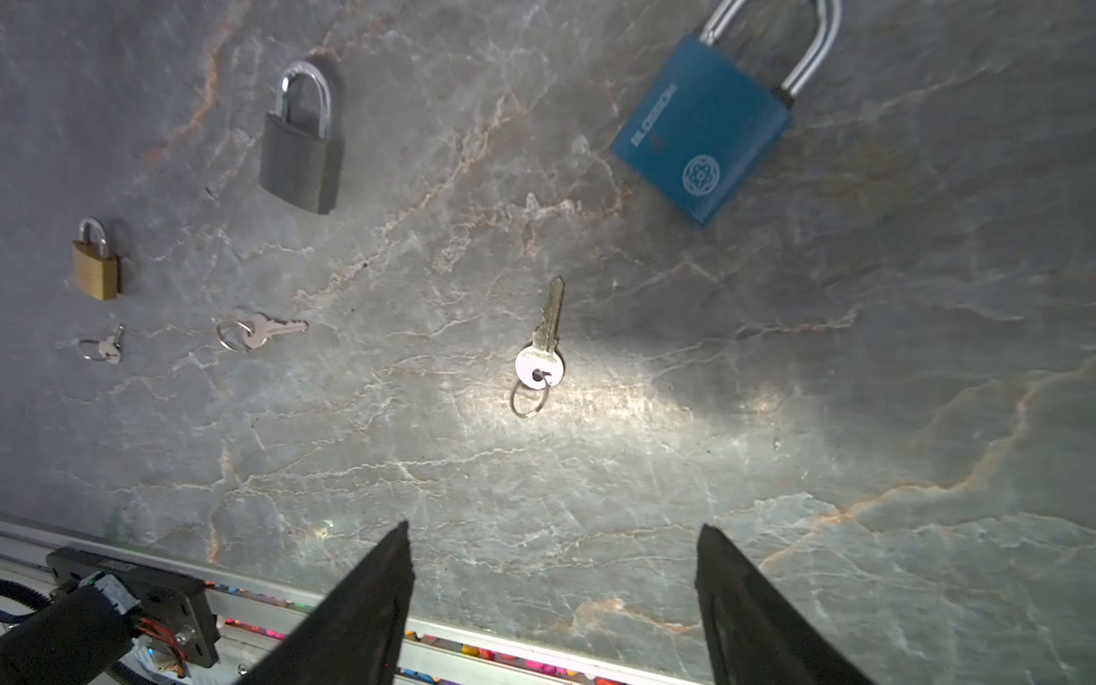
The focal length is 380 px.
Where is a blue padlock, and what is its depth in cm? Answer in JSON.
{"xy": [709, 120], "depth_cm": 10.7}
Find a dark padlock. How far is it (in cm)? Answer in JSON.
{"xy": [298, 167], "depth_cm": 15.6}
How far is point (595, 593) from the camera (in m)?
0.175
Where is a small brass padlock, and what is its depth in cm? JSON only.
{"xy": [97, 283], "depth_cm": 22.0}
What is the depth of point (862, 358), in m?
0.121
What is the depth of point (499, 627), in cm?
19.9
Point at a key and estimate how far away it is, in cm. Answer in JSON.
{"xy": [538, 365], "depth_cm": 15.6}
